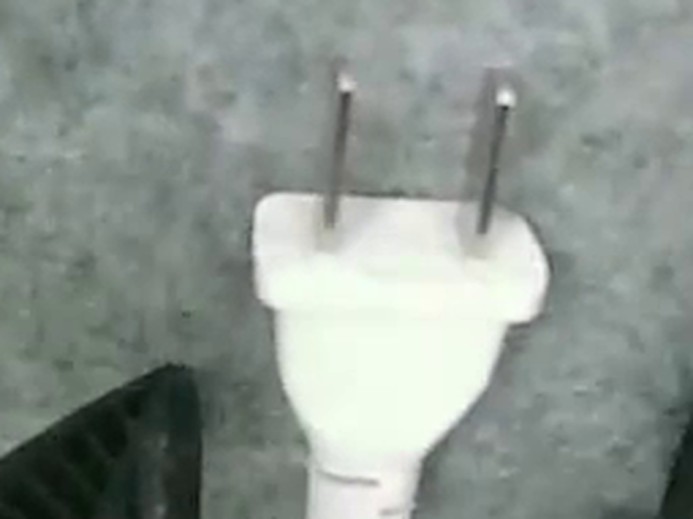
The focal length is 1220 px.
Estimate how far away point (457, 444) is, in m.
0.128
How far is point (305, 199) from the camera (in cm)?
11.7
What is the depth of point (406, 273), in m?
0.112
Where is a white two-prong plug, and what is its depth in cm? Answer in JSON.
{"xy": [398, 297], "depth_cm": 11.2}
